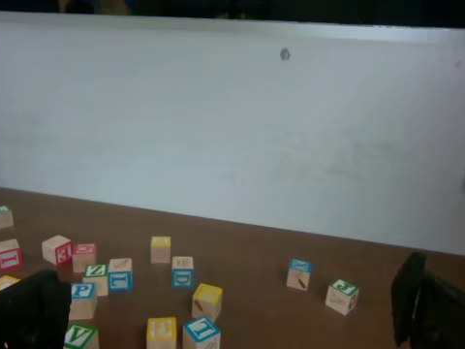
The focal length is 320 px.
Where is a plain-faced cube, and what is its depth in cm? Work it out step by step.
Position in the image: (57, 245)
Opposite edges: (42, 250), (71, 250)
Apparent size = 71 - 42 = 29 px
Real size: about 4.2 cm
Distance = focal length * real size / apparent size = 320 * 4.2 / 29 = 46.3 cm
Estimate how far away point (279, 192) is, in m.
0.632
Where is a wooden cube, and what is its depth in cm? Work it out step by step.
Position in the image: (341, 297)
Opposite edges: (335, 310), (347, 283)
Apparent size = sqrt((347 - 335)^2 + (310 - 283)^2) = 30 px
Real size: about 3.9 cm
Distance = focal length * real size / apparent size = 320 * 3.9 / 30 = 41.6 cm
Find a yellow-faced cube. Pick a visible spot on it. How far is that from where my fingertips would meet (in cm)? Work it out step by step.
Where the fingertips would meet: pixel (214, 288), depth: about 9.5 cm
Yellow-faced cube: pixel (161, 325), depth: about 33.8 cm
Ahead = object depth - fingertip depth = 33.8 - 9.5 = 24.3 cm
Right of the fingertips: about -5.8 cm
Down from the fingertips: about 12.9 cm
Straight-line distance = sqrt(ahead^2 + right^2 + down^2) = sqrt(24.3^2 + (-5.8)^2 + 12.9^2) = 28.1 cm
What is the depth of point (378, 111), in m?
0.556
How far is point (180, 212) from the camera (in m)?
0.687
